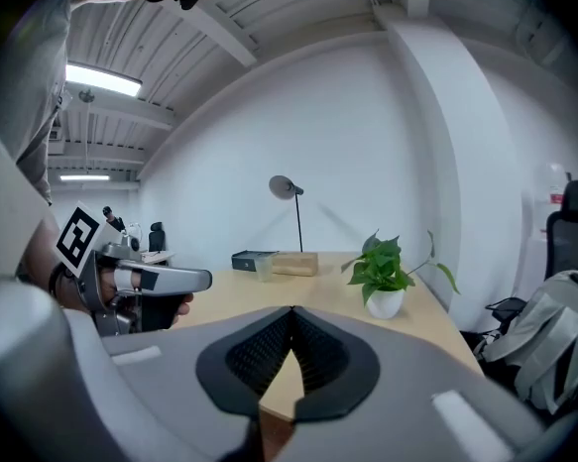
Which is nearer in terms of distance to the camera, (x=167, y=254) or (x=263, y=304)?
(x=263, y=304)

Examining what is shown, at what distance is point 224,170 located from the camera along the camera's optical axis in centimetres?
145.4

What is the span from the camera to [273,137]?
1.17 m

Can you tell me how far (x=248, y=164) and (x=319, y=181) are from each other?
0.71m

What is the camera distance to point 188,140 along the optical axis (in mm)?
1763

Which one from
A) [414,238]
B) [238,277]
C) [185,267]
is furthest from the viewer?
[185,267]

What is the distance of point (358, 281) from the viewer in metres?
0.30

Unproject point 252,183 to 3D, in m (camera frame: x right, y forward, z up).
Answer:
(-0.331, 1.305, 0.426)

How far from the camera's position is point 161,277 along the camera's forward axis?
12.4 cm

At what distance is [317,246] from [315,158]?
65.2 centimetres

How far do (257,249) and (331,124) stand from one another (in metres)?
1.19

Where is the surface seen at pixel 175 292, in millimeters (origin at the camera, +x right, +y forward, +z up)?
(-119, 129, -64)

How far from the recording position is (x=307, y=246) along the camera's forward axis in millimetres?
1116

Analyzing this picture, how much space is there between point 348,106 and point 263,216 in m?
1.11

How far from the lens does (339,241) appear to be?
3.303 feet

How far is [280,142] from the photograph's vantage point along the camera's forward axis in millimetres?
1148

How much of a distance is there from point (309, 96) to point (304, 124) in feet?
0.90

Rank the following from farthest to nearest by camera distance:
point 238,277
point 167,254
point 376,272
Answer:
point 167,254, point 238,277, point 376,272

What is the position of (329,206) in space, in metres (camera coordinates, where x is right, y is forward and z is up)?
(0.284, 1.019, 0.171)

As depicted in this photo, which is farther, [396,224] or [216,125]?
[216,125]

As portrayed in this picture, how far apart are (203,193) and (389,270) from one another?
1.91 meters

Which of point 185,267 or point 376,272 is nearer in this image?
point 376,272

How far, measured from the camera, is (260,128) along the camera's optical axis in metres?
1.22
